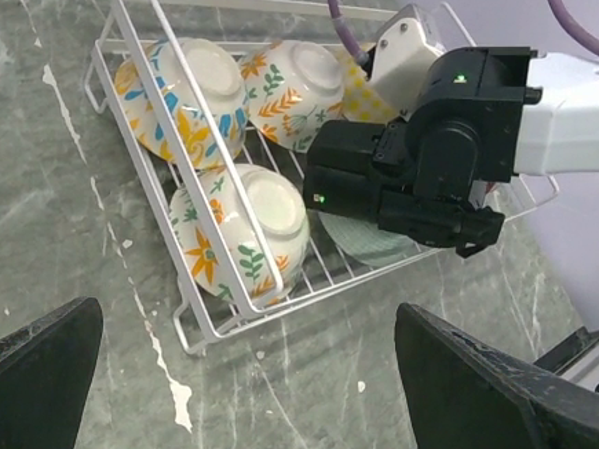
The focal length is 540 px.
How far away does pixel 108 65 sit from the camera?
45.4 centimetres

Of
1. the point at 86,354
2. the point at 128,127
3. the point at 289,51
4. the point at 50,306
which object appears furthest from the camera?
the point at 289,51

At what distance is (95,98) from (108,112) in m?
0.02

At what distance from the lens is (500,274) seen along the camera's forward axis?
70.1 centimetres

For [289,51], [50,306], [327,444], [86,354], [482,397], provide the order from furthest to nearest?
[289,51], [327,444], [50,306], [86,354], [482,397]

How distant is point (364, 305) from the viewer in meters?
0.54

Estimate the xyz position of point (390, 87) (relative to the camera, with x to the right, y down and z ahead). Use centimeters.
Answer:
(6.9, -10.5, 42.5)

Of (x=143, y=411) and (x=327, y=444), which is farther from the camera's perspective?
(x=327, y=444)

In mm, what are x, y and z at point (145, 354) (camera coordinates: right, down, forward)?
(-114, 96, 386)

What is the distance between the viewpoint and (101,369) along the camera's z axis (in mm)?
362

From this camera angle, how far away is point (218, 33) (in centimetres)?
59.9

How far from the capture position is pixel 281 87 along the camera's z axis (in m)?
0.48

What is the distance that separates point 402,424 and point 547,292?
0.36 m

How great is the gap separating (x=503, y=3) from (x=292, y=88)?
0.49 metres

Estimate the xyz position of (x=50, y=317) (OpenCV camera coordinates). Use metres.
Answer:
(-0.057, 0.021, 0.118)

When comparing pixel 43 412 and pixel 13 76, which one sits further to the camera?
pixel 13 76

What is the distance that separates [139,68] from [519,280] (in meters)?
0.56

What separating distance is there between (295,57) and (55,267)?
27.6 centimetres

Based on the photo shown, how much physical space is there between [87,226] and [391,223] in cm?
23.0

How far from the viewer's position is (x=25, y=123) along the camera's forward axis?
16.27 inches

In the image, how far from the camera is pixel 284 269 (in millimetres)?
390

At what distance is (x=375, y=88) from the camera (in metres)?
0.43

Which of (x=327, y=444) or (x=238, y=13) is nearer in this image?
(x=327, y=444)
